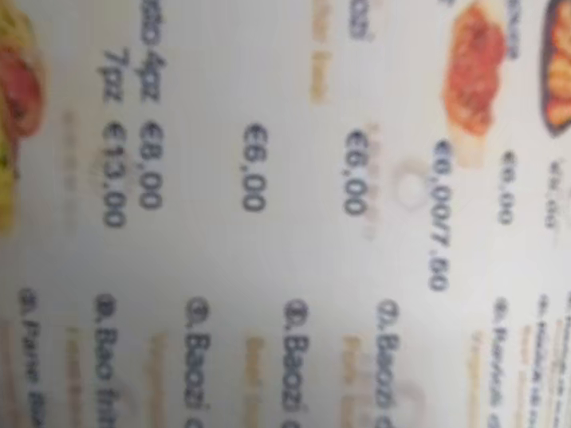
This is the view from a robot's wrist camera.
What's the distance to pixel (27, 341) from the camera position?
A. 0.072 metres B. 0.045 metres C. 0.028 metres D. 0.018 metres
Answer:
A.
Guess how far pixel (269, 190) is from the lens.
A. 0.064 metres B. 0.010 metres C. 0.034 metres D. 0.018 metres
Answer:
A.
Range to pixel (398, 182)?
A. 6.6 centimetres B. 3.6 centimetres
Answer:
A.
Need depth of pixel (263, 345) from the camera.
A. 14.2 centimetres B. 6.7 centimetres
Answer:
B.
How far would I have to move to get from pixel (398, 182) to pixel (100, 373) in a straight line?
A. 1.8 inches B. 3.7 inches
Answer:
A.
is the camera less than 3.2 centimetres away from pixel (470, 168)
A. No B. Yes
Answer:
A.
